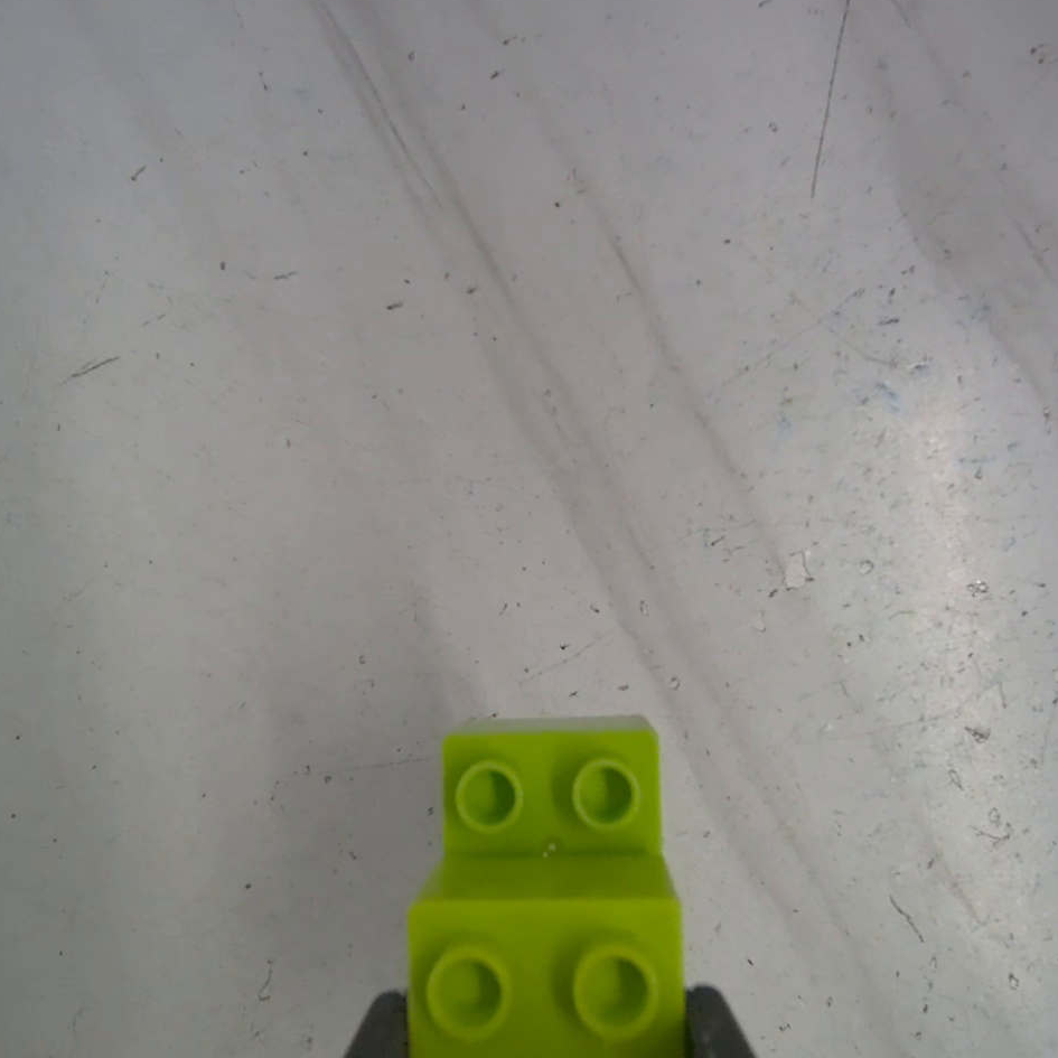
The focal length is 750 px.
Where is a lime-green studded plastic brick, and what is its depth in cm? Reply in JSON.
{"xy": [546, 958], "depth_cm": 8.3}
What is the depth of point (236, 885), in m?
0.195
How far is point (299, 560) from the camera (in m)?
0.196
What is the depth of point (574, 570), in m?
0.195
